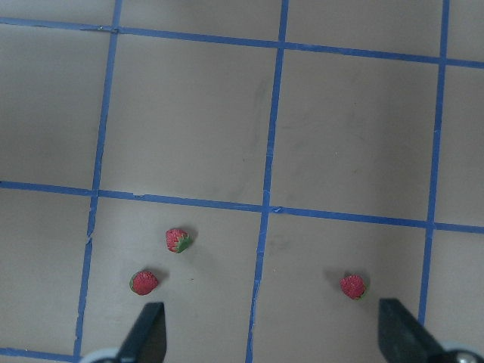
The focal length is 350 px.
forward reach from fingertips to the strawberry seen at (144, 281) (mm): 304
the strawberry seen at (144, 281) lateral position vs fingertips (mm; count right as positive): -149
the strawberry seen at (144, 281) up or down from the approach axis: down
